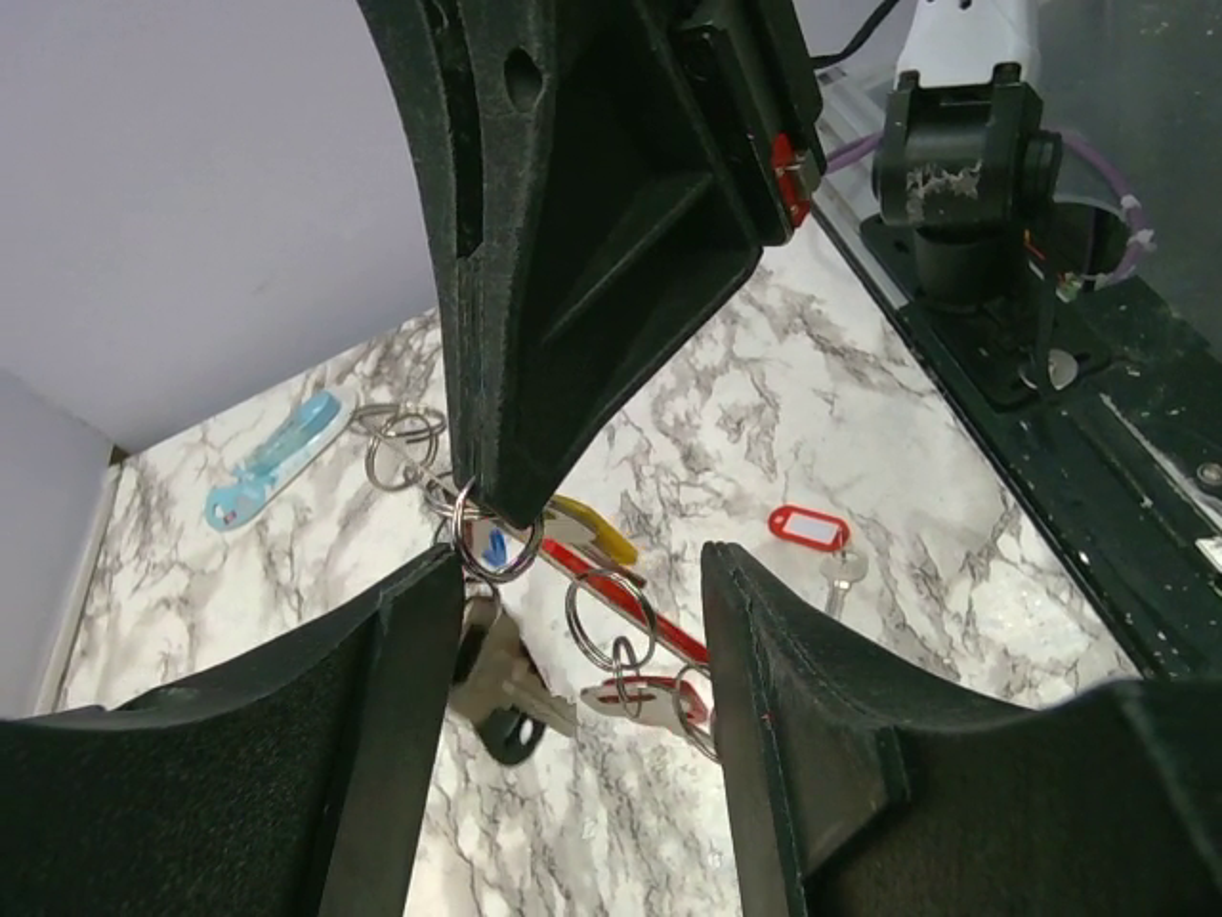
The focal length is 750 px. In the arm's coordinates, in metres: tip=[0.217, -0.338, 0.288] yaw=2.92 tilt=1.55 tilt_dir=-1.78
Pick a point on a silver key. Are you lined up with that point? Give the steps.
Silver key: pixel (503, 679)
Where the gripper would land if it went straight down: (822, 846)
Error right in the image ≈ -0.028 m
Error up in the image ≈ -0.011 m, ignoring height (the point only appears above the landing spot because of the viewpoint)
Image right, in the arm's axes = (cos(yaw), sin(yaw)) = (cos(2.92), sin(2.92)) = (-0.976, 0.220)
Image up, in the arm's axes = (-sin(yaw), cos(yaw)) = (-0.220, -0.976)
Move = error right × image right + error up × image up = -0.028 × (-0.976, 0.220) + (-0.011) × (-0.220, -0.976) = (0.030, 0.005) m
Goal = tip + move = (0.217, -0.338) + (0.030, 0.005) = (0.247, -0.333) m
Distance to move = √(0.030² + 0.005²) = 0.030 m
Lined up (within 0.02 m)? 0.030 ≥ 0.02, so no
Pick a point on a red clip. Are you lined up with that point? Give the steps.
Red clip: pixel (804, 526)
Where the gripper would land if it went straight down: (822, 846)
Error right in the image ≈ 0.020 m, ignoring height (the point only appears left of the landing spot because of the viewpoint)
Error up in the image ≈ 0.169 m
Image right, in the arm's axes = (cos(yaw), sin(yaw)) = (cos(2.92), sin(2.92)) = (-0.976, 0.220)
Image up, in the arm's axes = (-sin(yaw), cos(yaw)) = (-0.220, -0.976)
Move = error right × image right + error up × image up = 0.020 × (-0.976, 0.220) + 0.169 × (-0.220, -0.976) = (-0.057, -0.161) m
Goal = tip + move = (0.217, -0.338) + (-0.057, -0.161) = (0.160, -0.499) m
Distance to move = √((-0.057)² + (-0.161)²) = 0.171 m
Lined up (within 0.02 m)? 0.171 ≥ 0.02, so no
